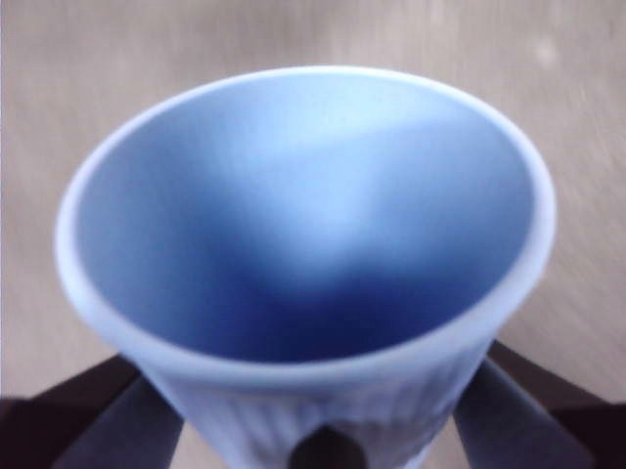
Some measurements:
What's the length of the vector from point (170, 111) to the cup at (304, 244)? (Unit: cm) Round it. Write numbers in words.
Five centimetres.
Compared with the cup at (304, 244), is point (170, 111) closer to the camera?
Yes.
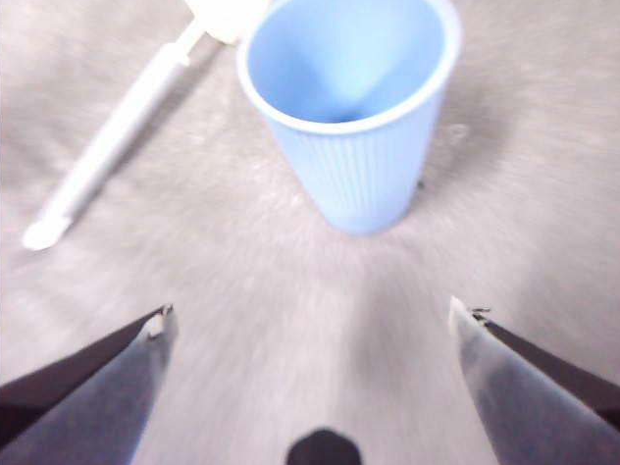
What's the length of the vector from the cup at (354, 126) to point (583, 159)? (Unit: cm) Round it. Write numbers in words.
Seventeen centimetres.
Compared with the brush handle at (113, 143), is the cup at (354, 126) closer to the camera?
Yes.
